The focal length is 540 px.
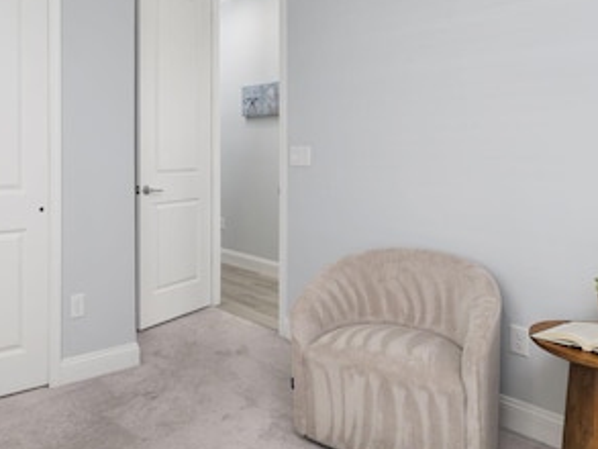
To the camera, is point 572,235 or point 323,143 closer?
point 572,235

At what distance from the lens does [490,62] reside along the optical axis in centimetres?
256

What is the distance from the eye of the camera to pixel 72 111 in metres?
2.57

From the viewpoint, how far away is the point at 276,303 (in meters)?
4.36

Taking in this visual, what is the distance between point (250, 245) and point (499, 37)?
3.32 m

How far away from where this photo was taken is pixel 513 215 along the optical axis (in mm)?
2594

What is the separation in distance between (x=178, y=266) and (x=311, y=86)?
5.00ft

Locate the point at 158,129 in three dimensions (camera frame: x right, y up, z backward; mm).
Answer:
(-937, 629, -3460)

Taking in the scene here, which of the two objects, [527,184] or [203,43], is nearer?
[527,184]

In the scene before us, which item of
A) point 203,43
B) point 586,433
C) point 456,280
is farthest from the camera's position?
point 203,43

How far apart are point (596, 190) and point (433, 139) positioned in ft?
2.25

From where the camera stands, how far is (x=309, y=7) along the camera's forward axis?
10.6 feet

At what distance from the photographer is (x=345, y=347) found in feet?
7.52

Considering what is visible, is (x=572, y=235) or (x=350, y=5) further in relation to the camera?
(x=350, y=5)

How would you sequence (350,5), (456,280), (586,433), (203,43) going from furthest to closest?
(203,43)
(350,5)
(456,280)
(586,433)

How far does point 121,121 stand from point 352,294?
4.80ft

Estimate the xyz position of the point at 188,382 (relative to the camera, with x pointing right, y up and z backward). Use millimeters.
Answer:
(-584, -794, -2859)

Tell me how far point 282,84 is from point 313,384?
187 centimetres

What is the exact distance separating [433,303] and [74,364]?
1.75m

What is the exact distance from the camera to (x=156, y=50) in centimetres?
335

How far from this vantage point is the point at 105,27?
8.68ft

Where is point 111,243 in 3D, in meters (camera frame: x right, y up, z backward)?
(-1.03, -0.11, -2.86)

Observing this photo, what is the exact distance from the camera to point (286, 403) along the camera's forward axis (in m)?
2.74
